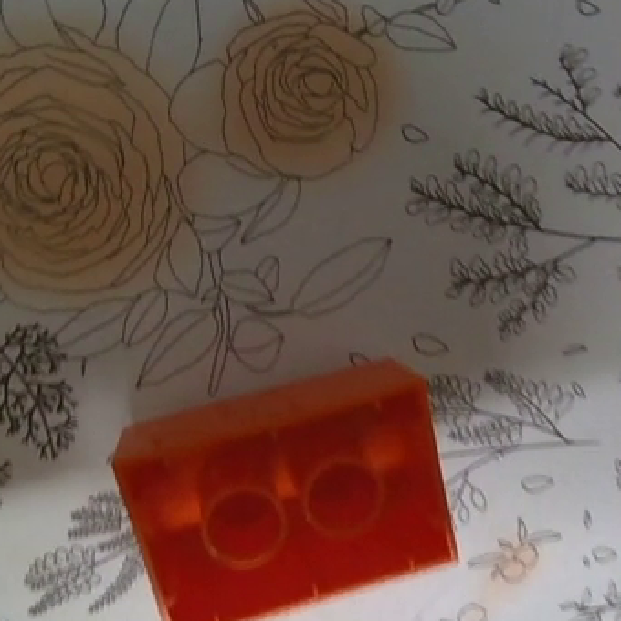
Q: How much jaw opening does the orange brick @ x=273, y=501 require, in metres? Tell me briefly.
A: The width across the orange brick @ x=273, y=501 works out to 0.05 metres.
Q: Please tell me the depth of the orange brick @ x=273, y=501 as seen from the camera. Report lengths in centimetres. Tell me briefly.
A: Relative to the camera, the orange brick @ x=273, y=501 sits at a depth of 11 centimetres.
